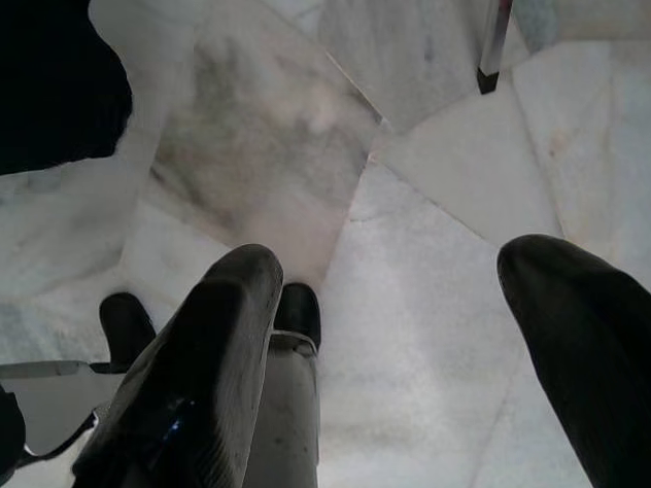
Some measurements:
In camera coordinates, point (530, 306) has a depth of 8.6 centimeters.
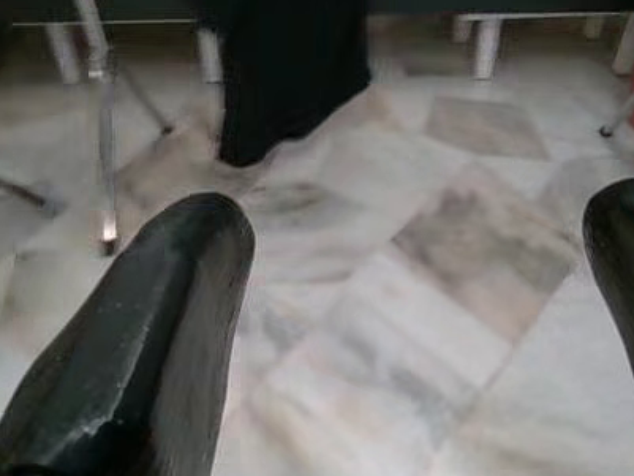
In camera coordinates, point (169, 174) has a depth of 131.0 centimeters.
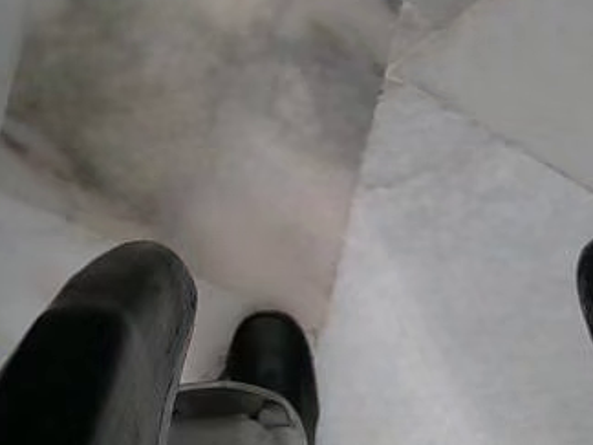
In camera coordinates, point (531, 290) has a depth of 63.3 centimeters.
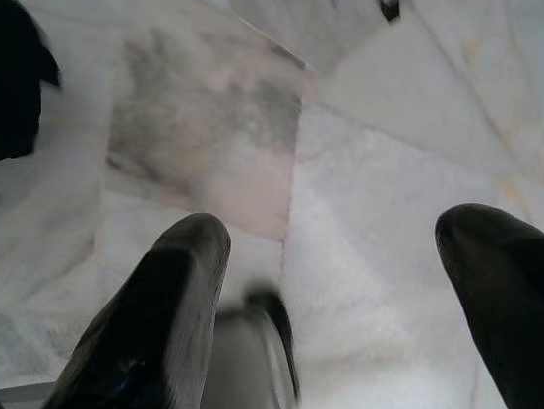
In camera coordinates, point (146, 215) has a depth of 61.8 centimeters.
